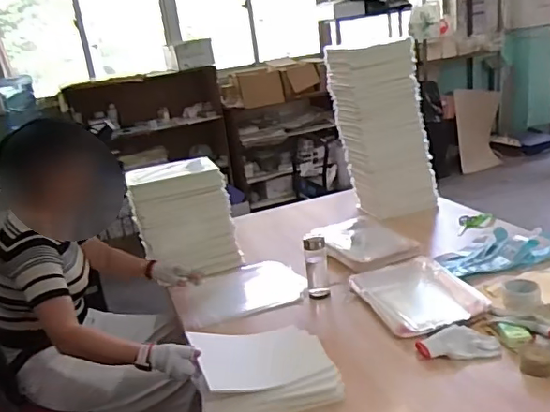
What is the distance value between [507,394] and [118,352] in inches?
35.65

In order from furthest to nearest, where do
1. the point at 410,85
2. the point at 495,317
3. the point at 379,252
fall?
the point at 410,85 → the point at 379,252 → the point at 495,317

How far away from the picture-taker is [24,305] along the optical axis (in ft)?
3.991

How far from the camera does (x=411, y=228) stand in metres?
1.968

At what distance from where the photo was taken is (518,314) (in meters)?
1.299

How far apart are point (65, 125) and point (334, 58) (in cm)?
95.7

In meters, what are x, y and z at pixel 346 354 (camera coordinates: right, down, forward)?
(0.163, 0.340, 1.219)

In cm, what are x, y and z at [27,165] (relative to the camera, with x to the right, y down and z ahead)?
(-70.9, -11.7, 150.5)

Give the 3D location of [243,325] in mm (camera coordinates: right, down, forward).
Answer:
(-87, 325, 1442)

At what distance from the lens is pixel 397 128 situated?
1.958 metres

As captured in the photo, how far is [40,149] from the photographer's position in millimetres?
1540

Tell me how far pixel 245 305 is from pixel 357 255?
390mm

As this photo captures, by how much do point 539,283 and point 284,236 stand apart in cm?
96.5

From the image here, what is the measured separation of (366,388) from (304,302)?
400mm

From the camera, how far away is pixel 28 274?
124.9cm

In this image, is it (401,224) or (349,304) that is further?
(401,224)

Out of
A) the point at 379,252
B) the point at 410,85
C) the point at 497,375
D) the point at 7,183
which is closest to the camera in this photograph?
the point at 497,375

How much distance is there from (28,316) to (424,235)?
132.7 centimetres

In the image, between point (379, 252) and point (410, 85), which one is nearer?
point (379, 252)

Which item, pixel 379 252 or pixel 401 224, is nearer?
pixel 379 252

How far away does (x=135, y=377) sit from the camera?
145.0 centimetres

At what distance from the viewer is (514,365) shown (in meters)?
1.152

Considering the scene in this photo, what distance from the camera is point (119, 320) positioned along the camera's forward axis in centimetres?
158.3
